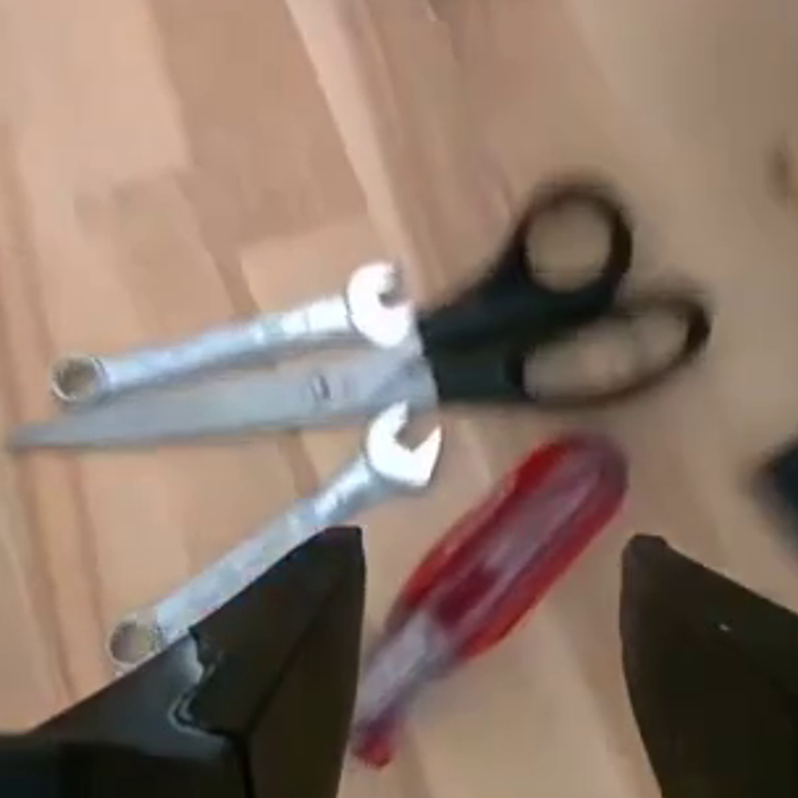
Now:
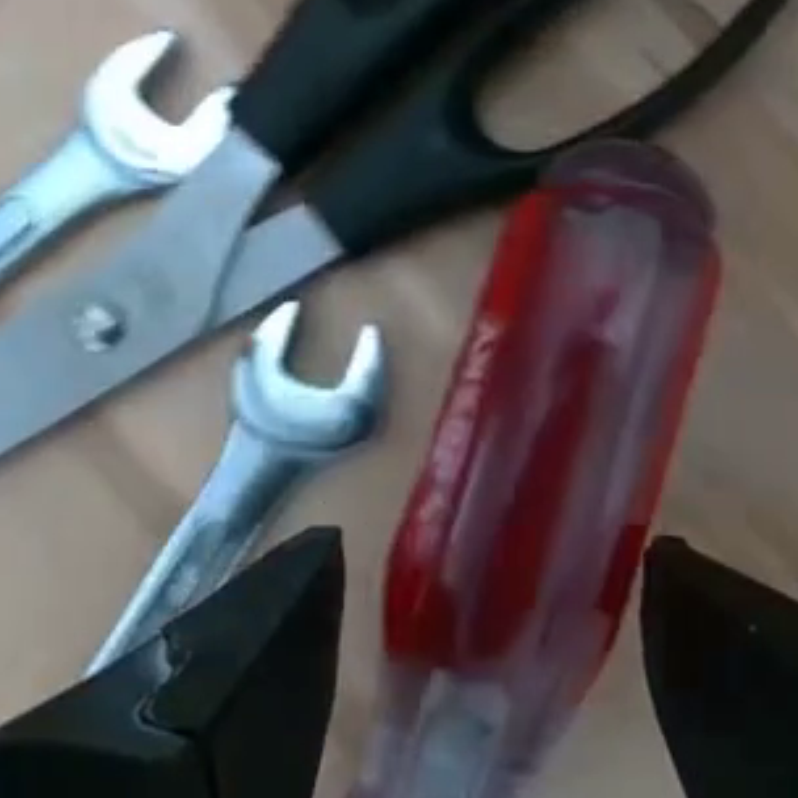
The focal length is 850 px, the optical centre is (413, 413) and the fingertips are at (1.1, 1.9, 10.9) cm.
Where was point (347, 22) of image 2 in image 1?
[481, 310]
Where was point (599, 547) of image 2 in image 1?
[518, 589]
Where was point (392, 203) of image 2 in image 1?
[470, 386]
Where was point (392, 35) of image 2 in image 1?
[497, 322]
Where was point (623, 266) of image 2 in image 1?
[580, 475]
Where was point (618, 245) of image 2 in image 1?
[580, 468]
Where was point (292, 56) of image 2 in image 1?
[451, 314]
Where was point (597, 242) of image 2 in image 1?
[571, 465]
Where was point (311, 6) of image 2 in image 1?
[467, 300]
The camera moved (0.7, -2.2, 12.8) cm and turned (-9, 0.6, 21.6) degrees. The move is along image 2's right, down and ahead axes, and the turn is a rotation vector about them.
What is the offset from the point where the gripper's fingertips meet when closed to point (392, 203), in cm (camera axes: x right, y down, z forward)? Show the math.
Same point in image 1: (470, 386)
Lens distortion: small
Without the rotation = (470, 386) rotated by (9, -0.6, -21.6) degrees = (423, 236)
Disparity in y = 236 − 203 = 33 px
Pixels from centre = 236 − 413 = -177 px
Depth = (focal length × move down − pixels from centre × move ahead) ÷ disparity = (850 × (-2.2) − (-177) × 12.8) ÷ 33 = (-1870 − (-2265.6)) ÷ 33 = 395.6 ÷ 33 = 12.0 cm
Right of the camera = (x − centre x) × depth ÷ focal length = (392 − 413) × 12.0 ÷ 850 = -0.3 cm
Down from the camera = (y − centre y) × depth ÷ focal length = (203 − 413) × 12.0 ÷ 850 = -3.0 cm
From the fingertips = (right, down, depth) − fingertips = (-0.3, -3.0, 12.0) − (1.1, 1.9, 10.9) = (-1.4, -4.9, 1.1) cm
Between the fingers? no
